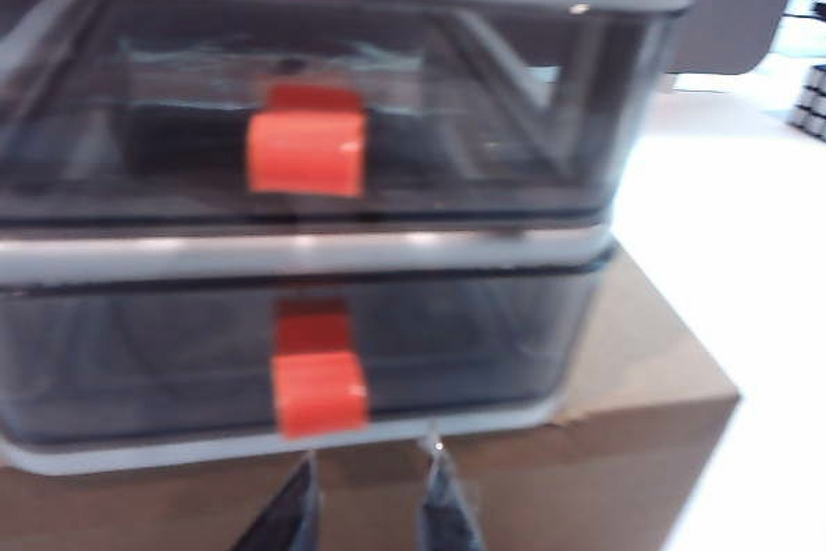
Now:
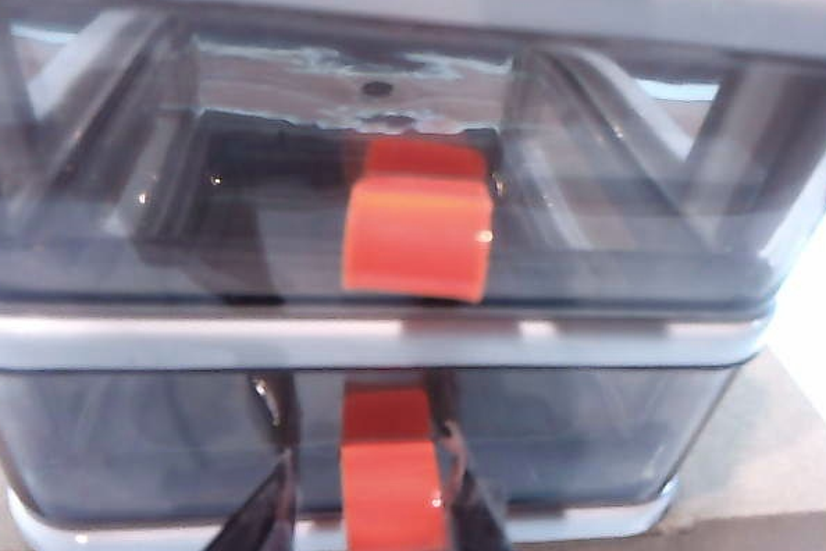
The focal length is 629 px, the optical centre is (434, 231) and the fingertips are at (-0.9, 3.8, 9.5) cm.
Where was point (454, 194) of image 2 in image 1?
[332, 117]
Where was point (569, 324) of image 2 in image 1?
[445, 233]
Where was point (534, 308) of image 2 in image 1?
[416, 221]
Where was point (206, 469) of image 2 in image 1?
[163, 389]
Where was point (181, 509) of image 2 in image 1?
[146, 426]
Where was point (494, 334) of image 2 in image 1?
[383, 242]
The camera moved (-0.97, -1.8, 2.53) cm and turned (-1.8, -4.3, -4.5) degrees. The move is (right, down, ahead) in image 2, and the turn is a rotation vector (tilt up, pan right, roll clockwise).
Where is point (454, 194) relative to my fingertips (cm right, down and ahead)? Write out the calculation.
In image 1: (332, 117)
Lens distortion: small
Without the rotation = (332, 117) rotated by (1.8, 4.3, 4.5) degrees = (389, 92)
Disparity in y = 92 - 194 = -102 px
Pixels from centre = 92 - 231 = -139 px
Depth = (focal length * move down - pixels from centre * move ahead) / disparity = (629 * (-1.8) - (-139) * 2.53) / (-102) = (-1132.2 - (-351.67)) / (-102) = -780.53 / (-102) = 7.7 cm
Right of the camera = (x - centre x) * depth / focal length = (454 - 434) * 7.7 / 629 = 0.2 cm
Down from the camera = (y - centre y) * depth / focal length = (194 - 231) * 7.7 / 629 = -0.5 cm
From the fingertips = (right, down, depth) - fingertips = (0.2, -0.5, 7.7) - (-0.9, 3.8, 9.5) = (1.1, -4.3, -1.8) cm
Between the fingers? no
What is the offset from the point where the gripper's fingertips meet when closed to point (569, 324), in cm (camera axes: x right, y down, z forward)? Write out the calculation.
In image 1: (445, 233)
Lens distortion: small
Without the rotation = (445, 233) rotated by (1.8, 4.3, 4.5) degrees = (493, 216)
Disparity in y = 216 - 324 = -108 px
Pixels from centre = 216 - 231 = -15 px
Depth = (focal length * move down - pixels from centre * move ahead) / disparity = (629 * (-1.8) - (-15) * 2.53) / (-108) = (-1132.2 - (-37.95)) / (-108) = -1094.25 / (-108) = 10.1 cm
Right of the camera = (x - centre x) * depth / focal length = (569 - 434) * 10.1 / 629 = 2.2 cm
Down from the camera = (y - centre y) * depth / focal length = (324 - 231) * 10.1 / 629 = 1.5 cm
From the fingertips = (right, down, depth) - fingertips = (2.2, 1.5, 10.1) - (-0.9, 3.8, 9.5) = (3.1, -2.3, 0.6) cm
Between the fingers? no
